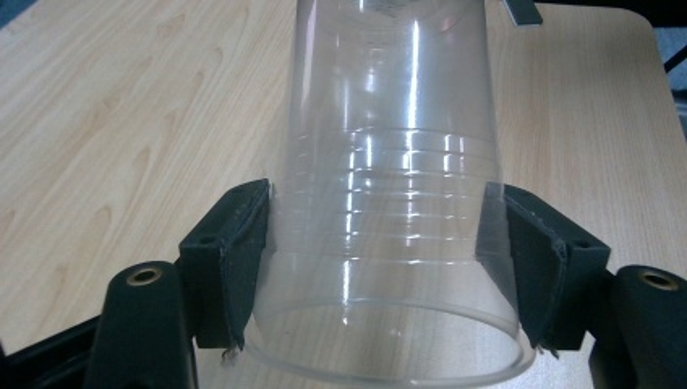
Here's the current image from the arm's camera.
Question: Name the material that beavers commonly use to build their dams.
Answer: Beavers commonly build their dams from wood, such as branches and sticks.

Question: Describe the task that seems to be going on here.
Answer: A gripper seems to be grasping a clear plastic cup.

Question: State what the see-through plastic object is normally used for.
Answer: Holding drinks

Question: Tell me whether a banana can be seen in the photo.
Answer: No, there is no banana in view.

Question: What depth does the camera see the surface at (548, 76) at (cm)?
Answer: From where the picture was taken, the surface at (548, 76) is about 25.7 centimetres away.

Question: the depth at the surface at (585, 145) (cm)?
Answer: In camera coordinates, the surface at (585, 145) has a depth of 22.2 centimetres.

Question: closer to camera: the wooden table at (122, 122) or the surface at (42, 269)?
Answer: For the wooden table at (122, 122) versus the surface at (42, 269), closer to the camera is the surface at (42, 269).

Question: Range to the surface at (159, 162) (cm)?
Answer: The camera sees the surface at (159, 162) at a depth of 24.4 centimetres.

